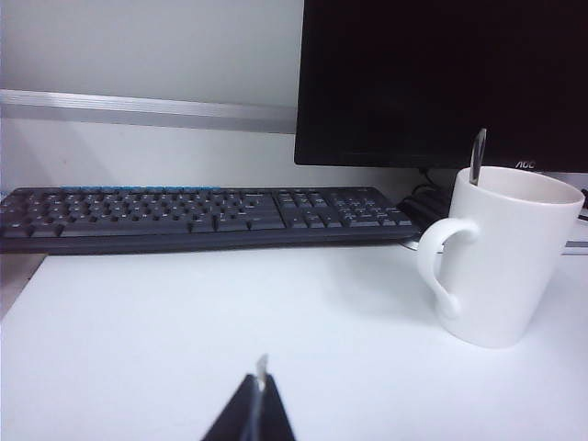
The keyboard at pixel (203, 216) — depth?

43.7 cm.

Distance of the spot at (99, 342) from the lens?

29.2 cm.

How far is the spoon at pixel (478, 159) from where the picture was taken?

28.7 cm.

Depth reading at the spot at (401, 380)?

28.4 cm.

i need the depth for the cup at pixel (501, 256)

29.1 cm.

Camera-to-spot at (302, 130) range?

43.9 cm.

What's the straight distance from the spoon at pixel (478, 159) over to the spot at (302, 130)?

20.1 cm.

